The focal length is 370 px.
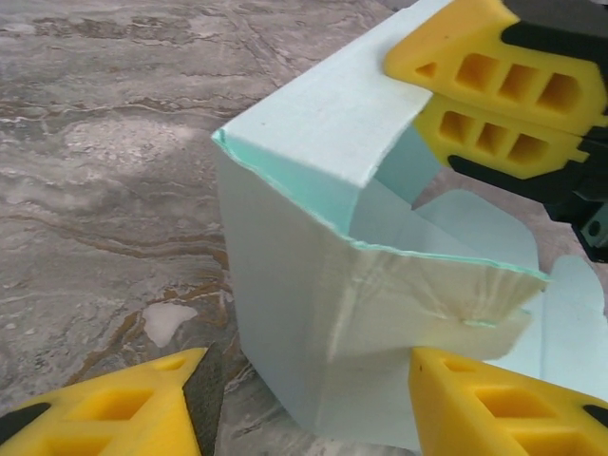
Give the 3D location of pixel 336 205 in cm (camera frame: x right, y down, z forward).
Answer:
(0.6, -0.5, 8.5)

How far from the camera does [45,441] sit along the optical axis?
5.5 cm

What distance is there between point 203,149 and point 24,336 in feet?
0.448

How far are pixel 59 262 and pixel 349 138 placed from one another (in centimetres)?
13.8

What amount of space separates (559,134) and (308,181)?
0.082 metres

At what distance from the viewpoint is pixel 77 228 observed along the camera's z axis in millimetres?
170

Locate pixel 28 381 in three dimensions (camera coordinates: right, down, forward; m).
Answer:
(-0.097, 0.053, 0.128)

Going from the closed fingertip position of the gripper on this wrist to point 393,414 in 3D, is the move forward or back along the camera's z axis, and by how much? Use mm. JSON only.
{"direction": "forward", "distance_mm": 25}

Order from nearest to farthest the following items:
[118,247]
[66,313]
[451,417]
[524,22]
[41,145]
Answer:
[451,417], [524,22], [66,313], [118,247], [41,145]

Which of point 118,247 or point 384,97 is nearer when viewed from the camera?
point 384,97

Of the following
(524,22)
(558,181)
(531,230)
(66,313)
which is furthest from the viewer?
(531,230)

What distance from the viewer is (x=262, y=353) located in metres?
0.136

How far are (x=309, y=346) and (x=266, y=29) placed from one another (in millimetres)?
361

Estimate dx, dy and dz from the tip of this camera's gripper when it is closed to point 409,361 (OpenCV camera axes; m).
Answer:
(0.025, -0.001, 0.003)

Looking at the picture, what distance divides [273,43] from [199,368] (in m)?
0.352

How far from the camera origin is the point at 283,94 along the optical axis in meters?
0.105

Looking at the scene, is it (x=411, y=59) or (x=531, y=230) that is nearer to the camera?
(x=411, y=59)

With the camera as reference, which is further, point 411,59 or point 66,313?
point 66,313

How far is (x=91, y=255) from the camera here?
6.46 inches

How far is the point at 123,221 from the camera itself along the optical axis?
0.180 metres

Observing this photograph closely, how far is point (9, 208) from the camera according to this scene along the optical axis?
0.541 feet

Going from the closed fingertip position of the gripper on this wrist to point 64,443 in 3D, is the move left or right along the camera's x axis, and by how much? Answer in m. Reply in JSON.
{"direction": "left", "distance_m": 0.040}

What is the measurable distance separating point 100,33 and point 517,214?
355mm

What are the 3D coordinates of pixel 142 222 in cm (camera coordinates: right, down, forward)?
(-8.2, -0.3, 18.3)

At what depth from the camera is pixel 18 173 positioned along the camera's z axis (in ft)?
0.582

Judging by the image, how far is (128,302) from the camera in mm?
156

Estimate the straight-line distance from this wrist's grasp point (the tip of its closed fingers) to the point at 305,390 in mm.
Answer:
32
